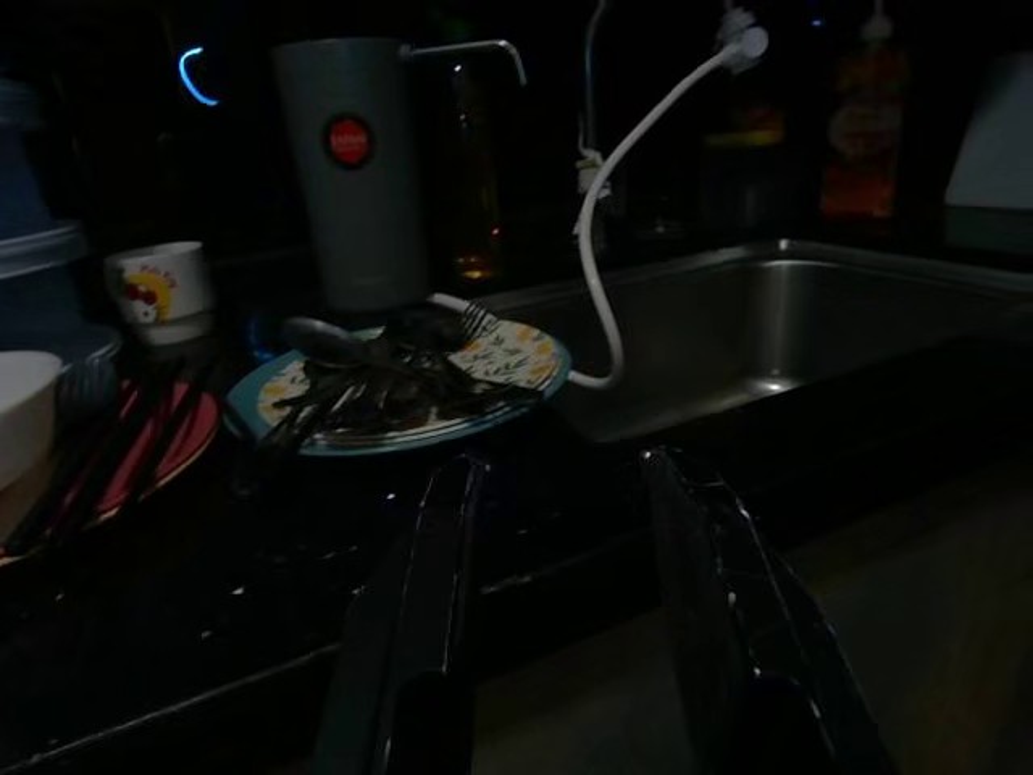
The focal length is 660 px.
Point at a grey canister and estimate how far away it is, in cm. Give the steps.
Location: (342, 87)
Opposite edges: (335, 38), (374, 309)
Size in the image = √((374 - 335)² + (309 - 38)²) = 274 px
Physical size ≈ 22.9 cm
Depth = focal length · physical size / size in the image = 660 · 22.9 / 274 = 55.2 cm
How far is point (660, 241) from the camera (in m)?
0.836
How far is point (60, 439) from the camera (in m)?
0.378
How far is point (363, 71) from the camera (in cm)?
54.8
